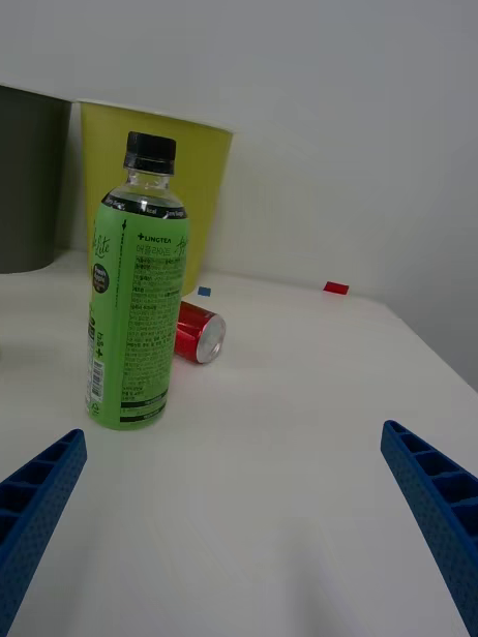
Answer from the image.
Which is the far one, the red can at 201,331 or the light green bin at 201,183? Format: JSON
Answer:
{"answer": "light green bin"}
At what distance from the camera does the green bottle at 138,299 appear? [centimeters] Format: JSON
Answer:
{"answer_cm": 25.9}
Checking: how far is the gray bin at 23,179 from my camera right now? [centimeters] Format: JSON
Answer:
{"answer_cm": 49.5}
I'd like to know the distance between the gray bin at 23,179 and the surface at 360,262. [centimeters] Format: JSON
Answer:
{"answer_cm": 54.2}
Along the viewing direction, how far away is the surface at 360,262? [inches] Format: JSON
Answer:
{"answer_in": 28.6}
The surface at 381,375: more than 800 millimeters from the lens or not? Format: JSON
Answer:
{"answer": false}
